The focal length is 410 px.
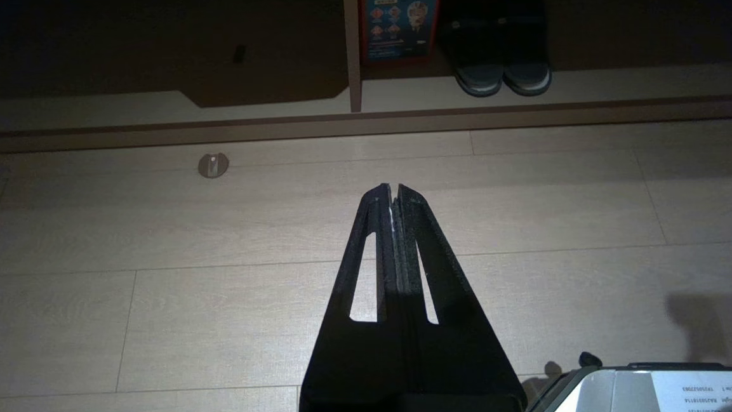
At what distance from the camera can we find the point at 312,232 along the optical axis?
736 mm

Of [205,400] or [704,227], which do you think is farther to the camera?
[704,227]

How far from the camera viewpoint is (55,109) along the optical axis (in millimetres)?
752

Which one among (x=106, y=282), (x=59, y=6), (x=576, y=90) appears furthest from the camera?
(x=59, y=6)

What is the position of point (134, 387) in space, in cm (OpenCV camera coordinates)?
(-36.8, 28.8, 63.3)

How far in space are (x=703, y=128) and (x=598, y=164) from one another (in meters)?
0.23

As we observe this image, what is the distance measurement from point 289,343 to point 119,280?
322 mm

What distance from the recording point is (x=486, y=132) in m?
0.81

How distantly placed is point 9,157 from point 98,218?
24.8cm

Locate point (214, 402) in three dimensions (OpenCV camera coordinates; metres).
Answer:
(-0.235, 0.306, 0.625)

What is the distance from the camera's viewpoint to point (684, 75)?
775 millimetres

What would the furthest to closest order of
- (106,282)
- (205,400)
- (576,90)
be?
(576,90) → (106,282) → (205,400)

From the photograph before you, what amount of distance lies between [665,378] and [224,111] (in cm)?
74.1

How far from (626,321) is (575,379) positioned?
1.057 ft

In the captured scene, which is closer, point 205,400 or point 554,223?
point 205,400

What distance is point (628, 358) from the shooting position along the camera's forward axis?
0.65 metres

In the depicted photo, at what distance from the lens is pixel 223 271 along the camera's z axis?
70.8 centimetres

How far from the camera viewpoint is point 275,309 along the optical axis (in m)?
0.68

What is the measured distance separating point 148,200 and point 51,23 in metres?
0.44

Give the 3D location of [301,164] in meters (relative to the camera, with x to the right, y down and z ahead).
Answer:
(-0.123, -0.079, 0.788)

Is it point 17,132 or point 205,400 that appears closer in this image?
point 205,400

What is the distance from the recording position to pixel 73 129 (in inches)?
29.09

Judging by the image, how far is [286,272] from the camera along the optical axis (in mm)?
707
